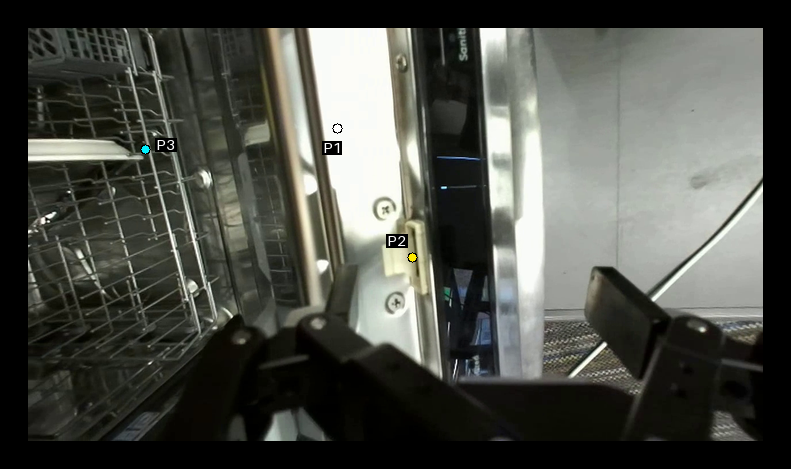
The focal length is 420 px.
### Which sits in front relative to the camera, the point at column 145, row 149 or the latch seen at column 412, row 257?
the latch seen at column 412, row 257

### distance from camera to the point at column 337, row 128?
approximately 17.0 cm

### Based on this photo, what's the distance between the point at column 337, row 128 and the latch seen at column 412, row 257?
approximately 6.5 cm

